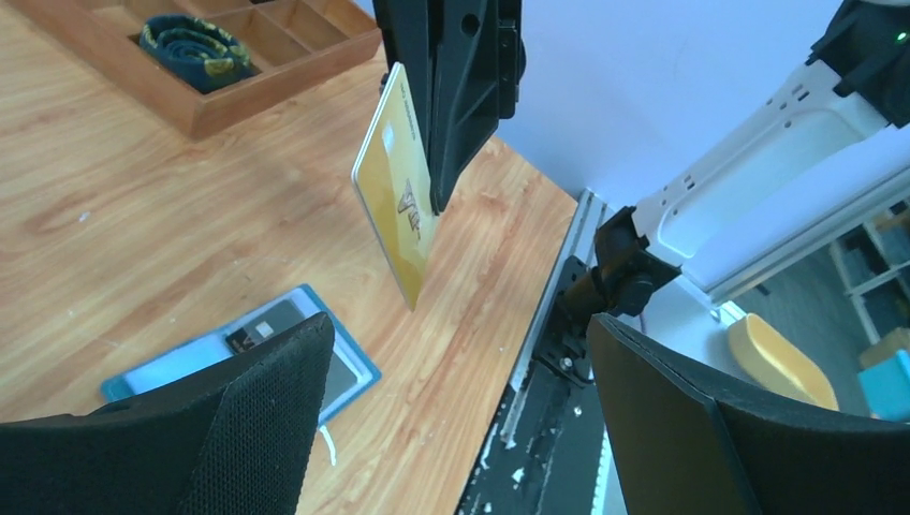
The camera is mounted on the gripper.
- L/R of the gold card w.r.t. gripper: Left
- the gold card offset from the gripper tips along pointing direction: 0.039 m
